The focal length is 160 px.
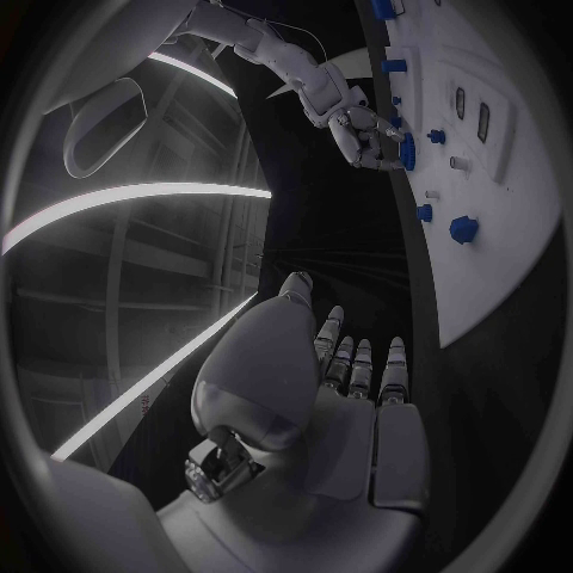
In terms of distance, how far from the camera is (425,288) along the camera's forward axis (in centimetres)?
21.7

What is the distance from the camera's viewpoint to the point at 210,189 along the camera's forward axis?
185.2 cm

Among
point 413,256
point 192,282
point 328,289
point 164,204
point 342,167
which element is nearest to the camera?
point 413,256

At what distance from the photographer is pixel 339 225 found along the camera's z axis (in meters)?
1.196

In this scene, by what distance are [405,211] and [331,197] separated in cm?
111.5

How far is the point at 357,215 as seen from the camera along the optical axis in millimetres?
1135

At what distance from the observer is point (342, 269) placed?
1.011 m

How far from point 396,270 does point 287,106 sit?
1343mm

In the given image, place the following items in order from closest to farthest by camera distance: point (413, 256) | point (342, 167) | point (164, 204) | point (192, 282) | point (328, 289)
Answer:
point (413, 256), point (328, 289), point (342, 167), point (164, 204), point (192, 282)

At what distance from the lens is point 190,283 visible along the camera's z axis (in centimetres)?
221.0

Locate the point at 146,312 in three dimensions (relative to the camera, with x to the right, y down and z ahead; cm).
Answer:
(-186.2, 24.6, 165.4)

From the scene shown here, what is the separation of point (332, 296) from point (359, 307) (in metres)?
0.171

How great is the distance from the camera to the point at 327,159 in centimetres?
127.1

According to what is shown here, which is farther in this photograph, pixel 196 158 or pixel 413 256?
pixel 196 158

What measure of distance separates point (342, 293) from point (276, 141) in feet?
4.463

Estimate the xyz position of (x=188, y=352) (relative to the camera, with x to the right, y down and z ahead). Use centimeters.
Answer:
(-92.4, 47.4, 129.6)

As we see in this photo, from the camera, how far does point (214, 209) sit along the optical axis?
2622 mm

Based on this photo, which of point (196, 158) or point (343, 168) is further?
point (196, 158)

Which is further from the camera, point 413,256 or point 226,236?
point 226,236

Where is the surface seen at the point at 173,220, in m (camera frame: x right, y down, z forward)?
(-1.630, -0.785, 1.911)

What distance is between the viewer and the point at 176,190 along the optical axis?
4.266 ft

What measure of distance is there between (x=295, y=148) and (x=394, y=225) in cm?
105.9

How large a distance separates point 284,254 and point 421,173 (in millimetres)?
1204
